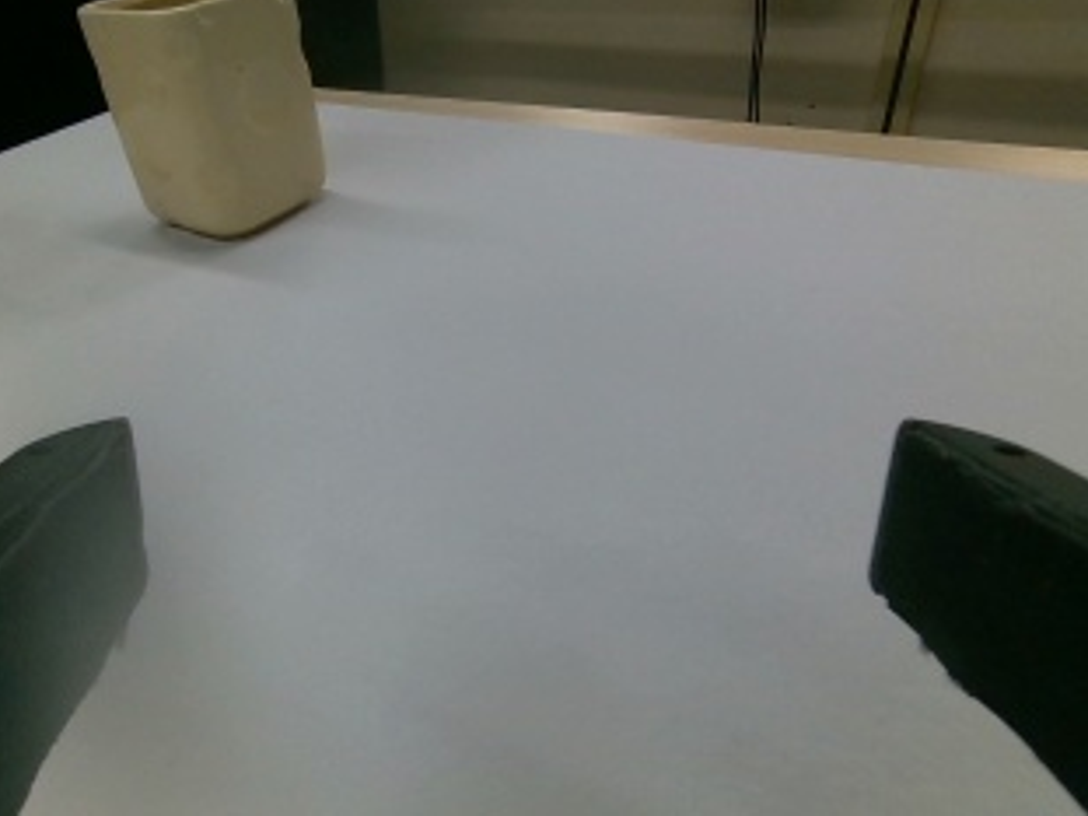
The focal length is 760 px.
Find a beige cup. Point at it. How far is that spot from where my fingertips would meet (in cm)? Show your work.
Where the fingertips would meet: at (496, 439), depth: about 11.2 cm
Beige cup: at (197, 54), depth: about 33.0 cm
Forward = object depth - fingertip depth = 33.0 - 11.2 = 21.8 cm
Right of the fingertips: about -11.3 cm
Down from the fingertips: about -15.5 cm
Straight-line distance = sqrt(forward^2 + right^2 + down^2) = sqrt(21.8^2 + (-11.3)^2 + (-15.5)^2) = 29.0 cm
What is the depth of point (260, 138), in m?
0.368
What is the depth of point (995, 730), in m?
0.149
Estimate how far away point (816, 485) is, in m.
0.207
